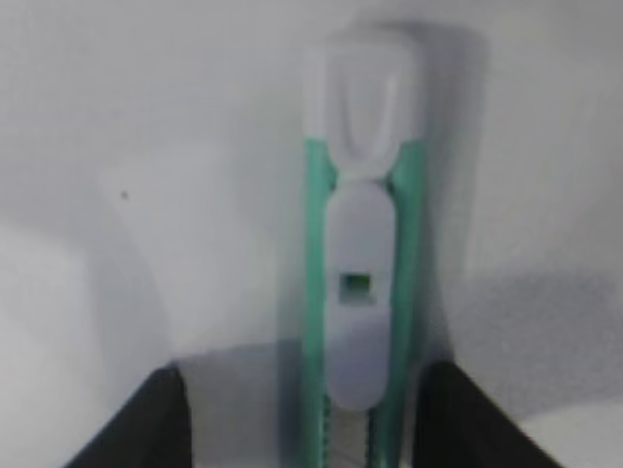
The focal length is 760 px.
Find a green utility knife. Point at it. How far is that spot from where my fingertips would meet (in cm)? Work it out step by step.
Where the fingertips would meet: pixel (297, 388), depth ≈ 12.1 cm
Green utility knife: pixel (366, 77), depth ≈ 9.0 cm
Forward = object depth - fingertip depth = 9.0 - 12.1 = -3.1 cm
Right of the fingertips ≈ 0.8 cm
Down from the fingertips ≈ -4.3 cm
Straight-line distance = √(forward² + right² + down²) = √((-3.1)² + 0.8² + (-4.3)²) = 5.4 cm
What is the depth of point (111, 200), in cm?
11.0
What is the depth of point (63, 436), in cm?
12.5
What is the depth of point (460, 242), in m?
0.109
